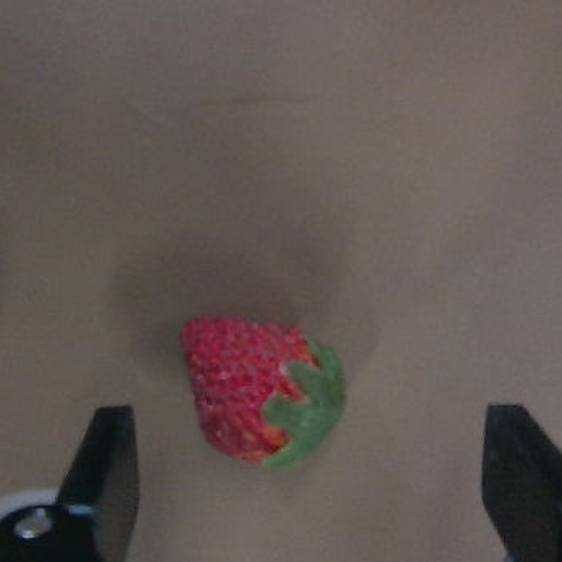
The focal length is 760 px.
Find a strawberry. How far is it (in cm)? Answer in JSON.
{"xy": [265, 383], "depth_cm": 15.9}
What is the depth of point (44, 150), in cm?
16.1
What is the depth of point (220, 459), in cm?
18.8
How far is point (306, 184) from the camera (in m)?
0.16
